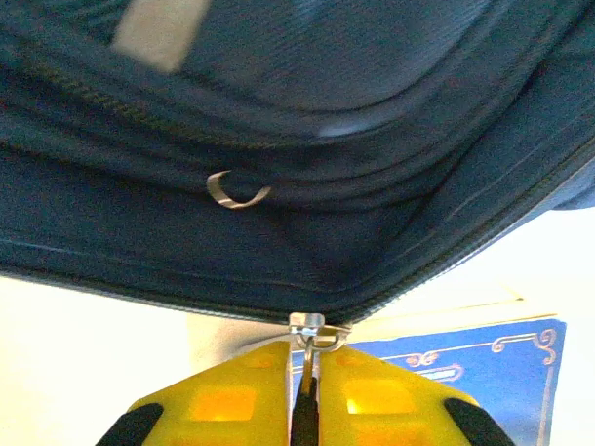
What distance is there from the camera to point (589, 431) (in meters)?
0.225

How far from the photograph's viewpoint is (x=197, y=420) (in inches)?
2.40

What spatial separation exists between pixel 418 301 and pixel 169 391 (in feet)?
0.399

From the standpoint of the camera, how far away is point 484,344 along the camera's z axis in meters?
0.160

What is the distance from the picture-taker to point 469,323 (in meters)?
0.163

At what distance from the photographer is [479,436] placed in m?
0.054

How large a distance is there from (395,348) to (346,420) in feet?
0.315

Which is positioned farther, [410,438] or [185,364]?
[185,364]

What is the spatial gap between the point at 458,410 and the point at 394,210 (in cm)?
7.6

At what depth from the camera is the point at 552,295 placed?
0.189 metres

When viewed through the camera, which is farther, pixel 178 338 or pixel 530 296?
pixel 530 296

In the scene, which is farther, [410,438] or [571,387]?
[571,387]

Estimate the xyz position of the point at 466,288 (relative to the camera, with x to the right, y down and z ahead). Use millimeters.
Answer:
(76, 29, 171)

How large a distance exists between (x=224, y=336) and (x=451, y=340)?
0.090 metres

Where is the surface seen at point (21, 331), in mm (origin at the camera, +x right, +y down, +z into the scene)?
(-86, 34, 119)

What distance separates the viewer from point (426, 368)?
0.155 m

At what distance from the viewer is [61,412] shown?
128mm
